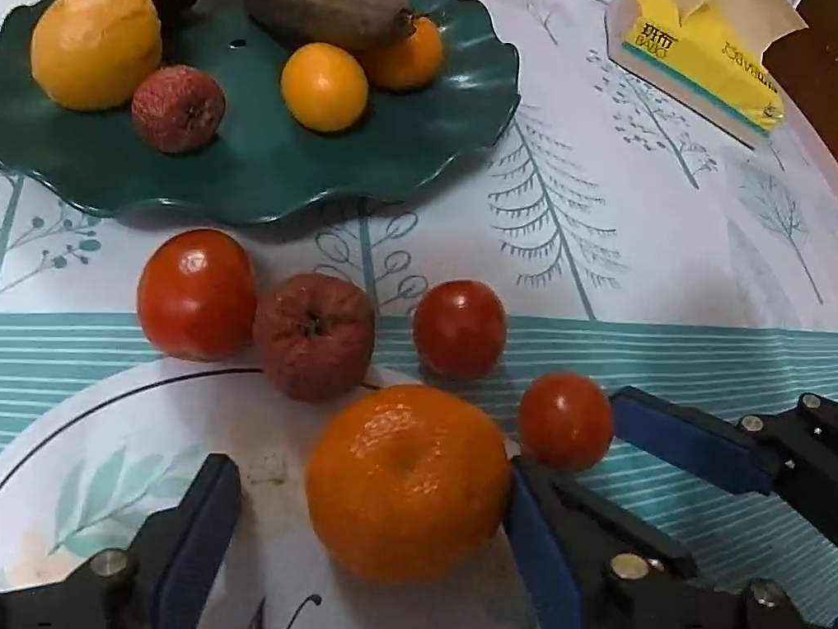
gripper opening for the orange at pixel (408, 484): 1.8in
